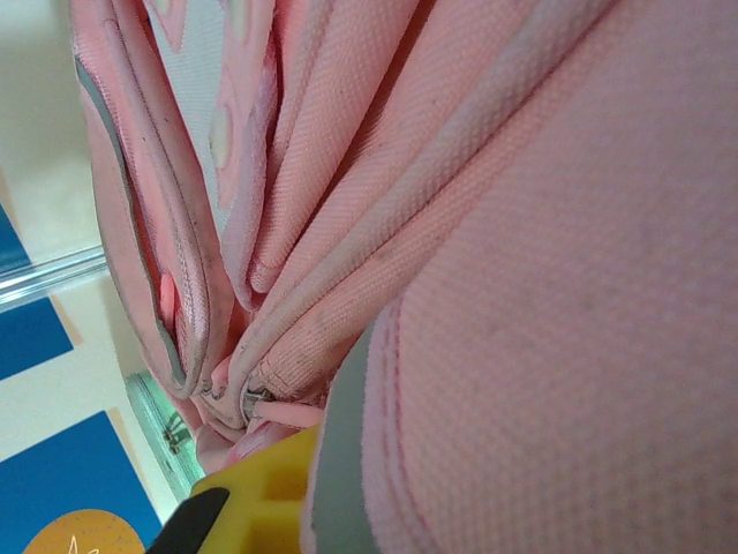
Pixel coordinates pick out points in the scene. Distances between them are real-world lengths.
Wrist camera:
[INFO] distance from the spot at pixel [46, 329] to the spot at pixel [55, 491]: 239 mm
[INFO] the spot at pixel [69, 61] or the spot at pixel [55, 491] nearer camera: The spot at pixel [69, 61]
[INFO] lens-to-spot at pixel [217, 480] distance: 66 mm
[INFO] depth of the spot at pixel [22, 251]: 654 mm
[INFO] viewer distance to the spot at pixel [118, 407]: 700 mm
[INFO] the spot at pixel [89, 209] depth estimate: 654 mm
[INFO] est. distance the spot at pixel [69, 61] to the spot at pixel [22, 251]: 349 mm
